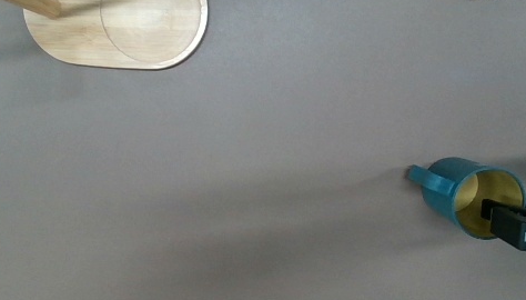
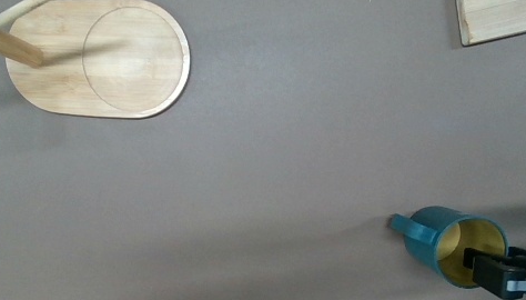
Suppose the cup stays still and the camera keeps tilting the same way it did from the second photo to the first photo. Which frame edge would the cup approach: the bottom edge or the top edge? the top edge
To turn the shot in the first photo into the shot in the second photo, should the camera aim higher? yes
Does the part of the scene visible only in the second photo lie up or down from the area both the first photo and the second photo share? up
